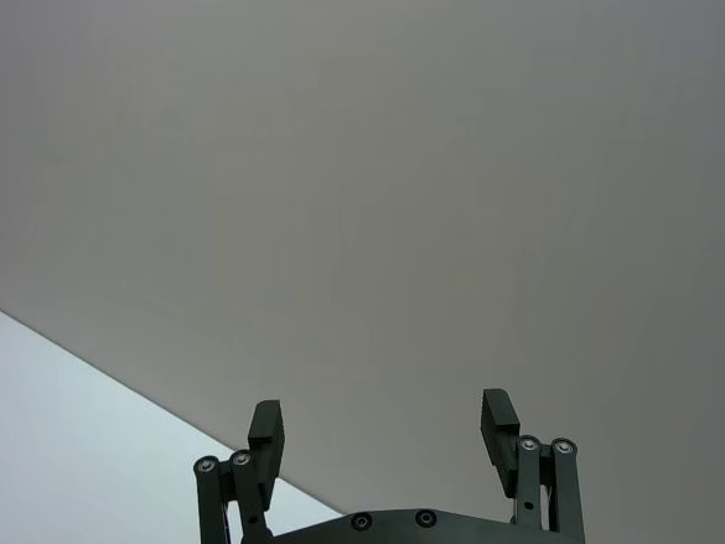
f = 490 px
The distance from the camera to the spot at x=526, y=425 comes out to 31 centimetres.
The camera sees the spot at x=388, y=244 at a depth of 34 centimetres.
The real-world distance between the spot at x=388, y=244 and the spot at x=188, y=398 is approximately 30 centimetres.
